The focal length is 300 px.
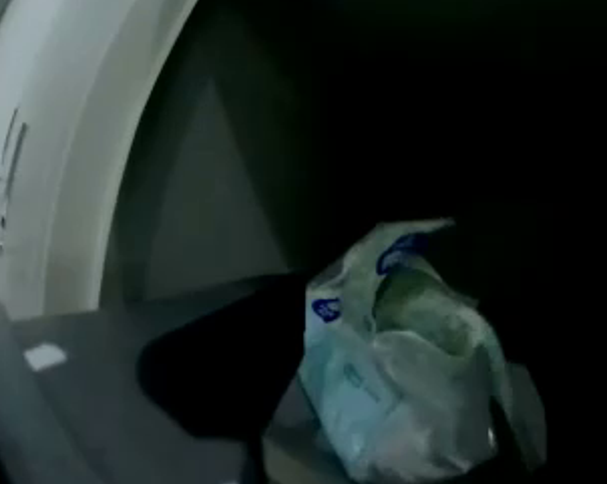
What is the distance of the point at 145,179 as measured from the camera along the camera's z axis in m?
0.149

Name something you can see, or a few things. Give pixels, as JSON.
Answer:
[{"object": "pale plastic bag", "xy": [398, 378]}]

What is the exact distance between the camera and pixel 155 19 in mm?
106

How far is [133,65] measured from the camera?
11.0cm

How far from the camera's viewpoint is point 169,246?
16.8 cm

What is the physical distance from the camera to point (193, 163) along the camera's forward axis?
0.165 m
